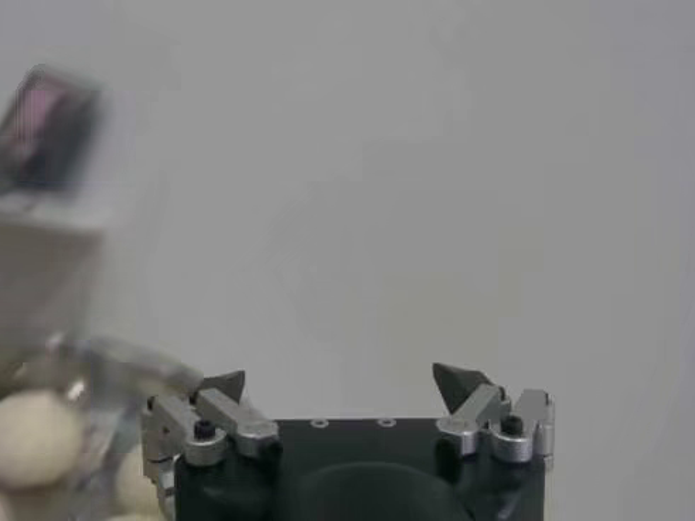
The segment joining the surface at x=337, y=305 and the surface at x=9, y=174 has a length of 824 millimeters.
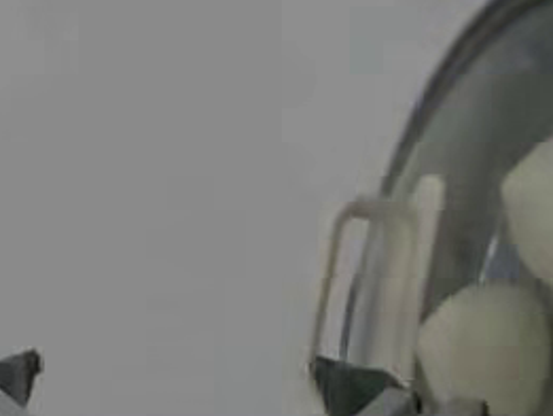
The segment joining the surface at x=151, y=240 and the surface at x=202, y=75 has a length of 164 millimeters.
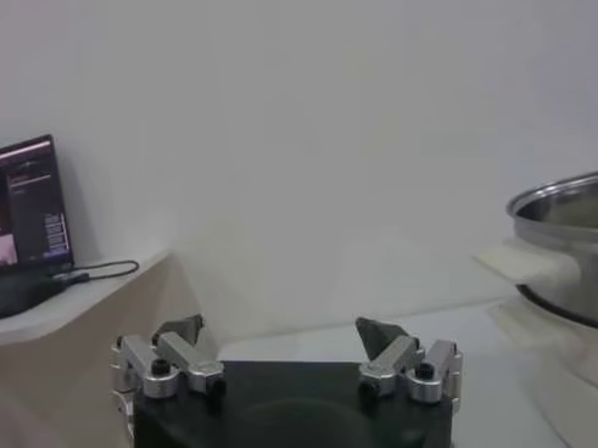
The segment joining the surface at x=110, y=43 and the surface at x=227, y=335 has a length of 591 millimeters.
